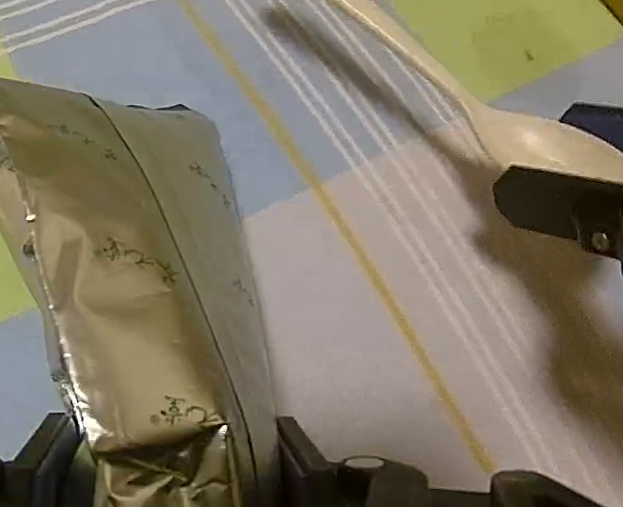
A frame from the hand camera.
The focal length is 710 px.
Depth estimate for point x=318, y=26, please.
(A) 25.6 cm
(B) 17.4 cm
(A) 25.6 cm

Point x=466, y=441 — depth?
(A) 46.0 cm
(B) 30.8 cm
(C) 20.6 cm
(C) 20.6 cm

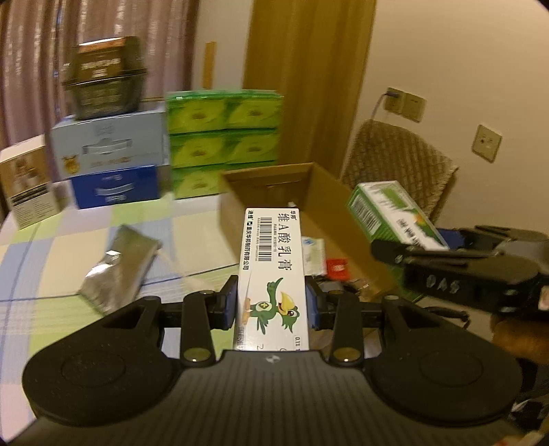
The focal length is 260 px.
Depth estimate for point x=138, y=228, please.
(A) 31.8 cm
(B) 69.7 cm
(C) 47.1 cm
(C) 47.1 cm

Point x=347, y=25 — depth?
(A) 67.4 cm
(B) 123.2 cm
(A) 67.4 cm

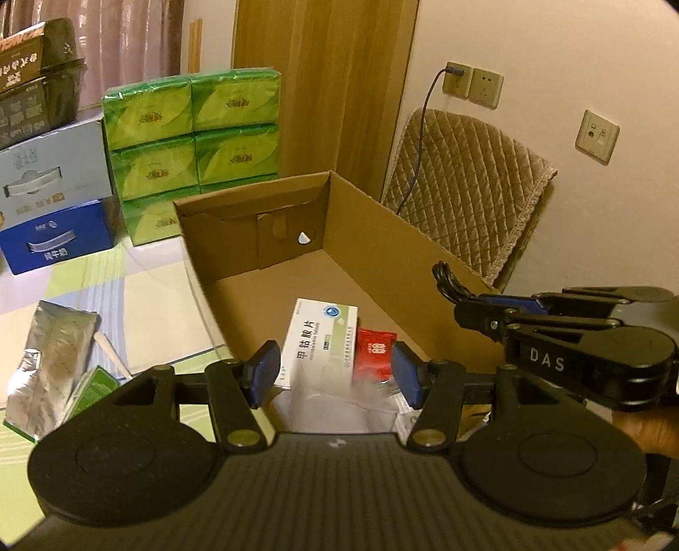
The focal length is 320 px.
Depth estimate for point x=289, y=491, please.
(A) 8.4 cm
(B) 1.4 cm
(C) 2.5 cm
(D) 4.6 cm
(D) 4.6 cm

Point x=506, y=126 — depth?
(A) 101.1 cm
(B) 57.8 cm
(B) 57.8 cm

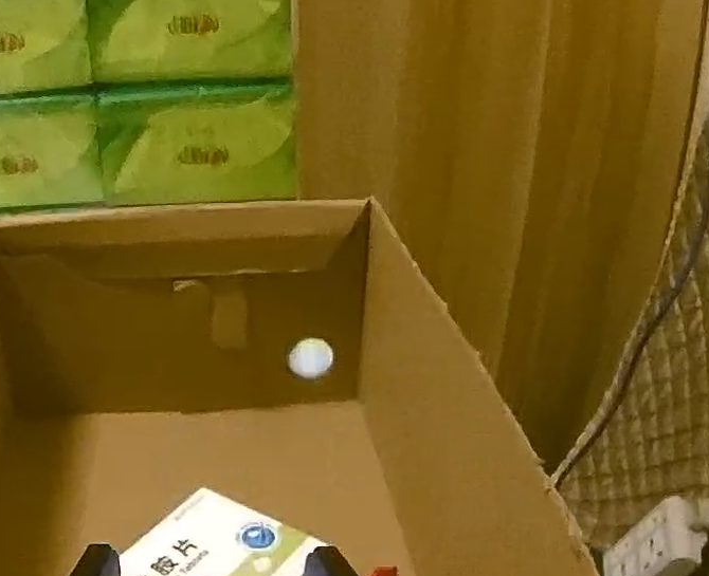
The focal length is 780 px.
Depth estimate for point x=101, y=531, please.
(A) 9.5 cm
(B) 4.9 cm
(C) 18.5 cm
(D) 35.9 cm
(D) 35.9 cm

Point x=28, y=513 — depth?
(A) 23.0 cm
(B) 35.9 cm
(B) 35.9 cm

